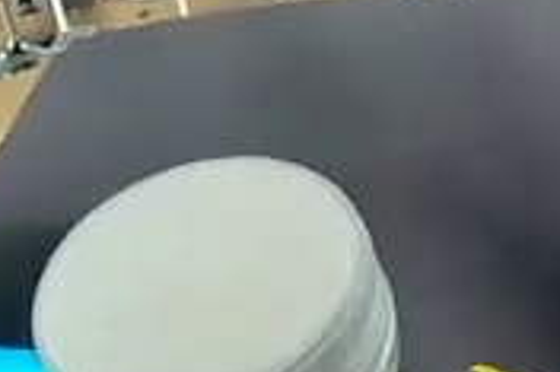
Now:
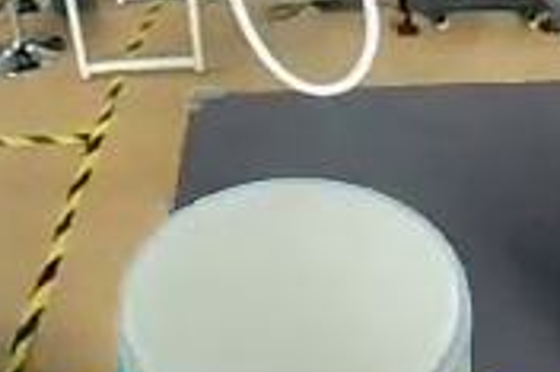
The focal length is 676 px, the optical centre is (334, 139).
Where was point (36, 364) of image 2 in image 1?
hidden
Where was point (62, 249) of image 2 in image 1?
hidden
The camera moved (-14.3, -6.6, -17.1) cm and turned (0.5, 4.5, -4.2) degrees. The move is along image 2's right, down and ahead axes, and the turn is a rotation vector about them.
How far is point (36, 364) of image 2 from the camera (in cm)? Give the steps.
In image 1: hidden, so can't triangulate
Depth: about 130.8 cm
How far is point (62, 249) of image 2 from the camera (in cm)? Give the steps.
In image 1: hidden, so can't triangulate
Depth: about 161.1 cm
